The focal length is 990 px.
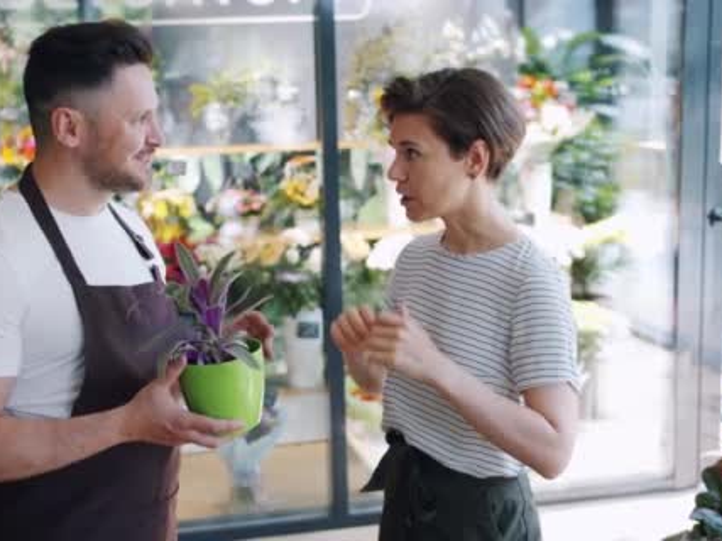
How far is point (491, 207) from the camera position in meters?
1.71

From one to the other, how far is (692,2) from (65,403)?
282cm

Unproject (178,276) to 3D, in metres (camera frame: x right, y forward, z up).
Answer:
(-0.60, 3.22, -0.02)

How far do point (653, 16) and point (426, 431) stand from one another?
8.22 feet

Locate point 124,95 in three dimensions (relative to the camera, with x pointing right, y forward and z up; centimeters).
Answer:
(-39, 161, 29)

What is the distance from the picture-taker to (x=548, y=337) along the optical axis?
5.06 feet

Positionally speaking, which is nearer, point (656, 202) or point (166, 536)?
point (166, 536)

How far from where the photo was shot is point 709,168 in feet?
12.0

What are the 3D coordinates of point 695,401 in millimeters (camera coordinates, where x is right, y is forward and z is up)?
(1251, 3770, -490)

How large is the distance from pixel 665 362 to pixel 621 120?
93 centimetres

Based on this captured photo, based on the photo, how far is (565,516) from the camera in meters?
3.61

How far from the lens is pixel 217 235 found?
3513mm

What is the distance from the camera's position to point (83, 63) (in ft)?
5.19

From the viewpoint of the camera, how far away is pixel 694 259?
3.71 m

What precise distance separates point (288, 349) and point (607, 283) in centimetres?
124

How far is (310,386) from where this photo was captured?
11.8ft

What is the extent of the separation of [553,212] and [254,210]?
1127 millimetres

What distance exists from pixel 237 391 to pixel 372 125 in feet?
7.12

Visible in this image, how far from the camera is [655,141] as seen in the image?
373 cm

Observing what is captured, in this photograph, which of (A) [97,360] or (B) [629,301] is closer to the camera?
(A) [97,360]
